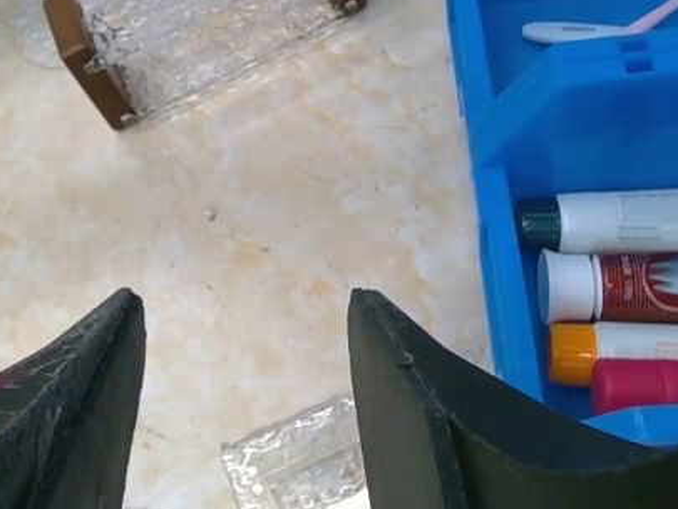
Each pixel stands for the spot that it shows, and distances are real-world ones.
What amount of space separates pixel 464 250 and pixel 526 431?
1.051ft

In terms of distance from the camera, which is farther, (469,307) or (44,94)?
(44,94)

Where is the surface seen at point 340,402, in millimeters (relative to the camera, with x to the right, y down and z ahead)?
(0, 73, 367)

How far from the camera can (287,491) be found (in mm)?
355

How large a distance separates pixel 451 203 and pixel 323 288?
0.09 m

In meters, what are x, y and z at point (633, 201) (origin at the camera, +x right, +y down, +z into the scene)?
(0.141, -0.026, 0.361)

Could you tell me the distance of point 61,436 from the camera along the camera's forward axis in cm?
8.3

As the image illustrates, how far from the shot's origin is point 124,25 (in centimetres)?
42.5

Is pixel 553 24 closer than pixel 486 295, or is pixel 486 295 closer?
pixel 486 295

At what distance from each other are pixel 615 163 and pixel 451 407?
0.970 feet

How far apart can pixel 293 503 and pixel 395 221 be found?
0.517 ft

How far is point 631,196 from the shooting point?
0.36m

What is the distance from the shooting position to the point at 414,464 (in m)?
0.09

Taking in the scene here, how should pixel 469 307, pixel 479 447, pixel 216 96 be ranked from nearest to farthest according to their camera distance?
pixel 479 447 → pixel 469 307 → pixel 216 96

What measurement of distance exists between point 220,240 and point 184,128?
0.294 ft

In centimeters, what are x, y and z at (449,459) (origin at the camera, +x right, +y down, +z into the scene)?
(1.1, 2.1, 7.8)

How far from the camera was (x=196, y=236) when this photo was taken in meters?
0.43

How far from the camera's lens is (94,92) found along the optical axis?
43.1cm

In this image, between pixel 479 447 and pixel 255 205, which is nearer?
pixel 479 447

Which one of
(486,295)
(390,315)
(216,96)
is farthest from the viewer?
(216,96)

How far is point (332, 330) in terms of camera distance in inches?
15.32

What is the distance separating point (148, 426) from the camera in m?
0.38
